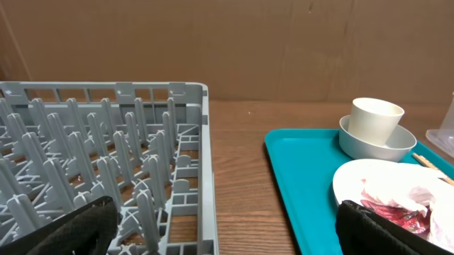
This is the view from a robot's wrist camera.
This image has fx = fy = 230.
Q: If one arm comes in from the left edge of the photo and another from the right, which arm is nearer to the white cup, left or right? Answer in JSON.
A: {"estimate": "right"}
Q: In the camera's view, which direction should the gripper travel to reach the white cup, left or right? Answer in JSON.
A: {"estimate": "right"}
